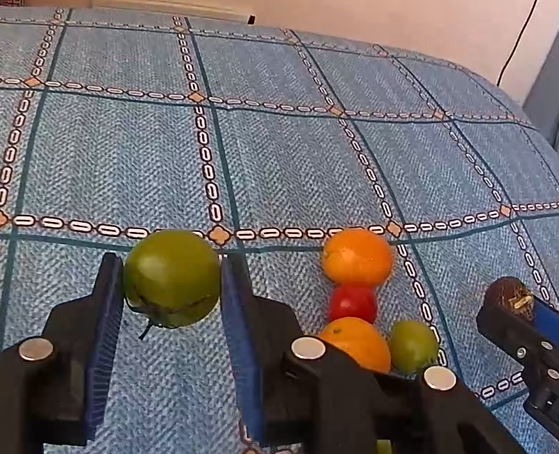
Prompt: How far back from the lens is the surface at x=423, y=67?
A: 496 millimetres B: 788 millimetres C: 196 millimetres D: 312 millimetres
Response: A

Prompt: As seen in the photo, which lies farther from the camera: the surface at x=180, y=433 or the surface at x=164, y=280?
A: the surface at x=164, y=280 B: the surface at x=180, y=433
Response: B

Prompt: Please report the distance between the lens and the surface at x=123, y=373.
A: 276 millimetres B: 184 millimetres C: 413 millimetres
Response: B

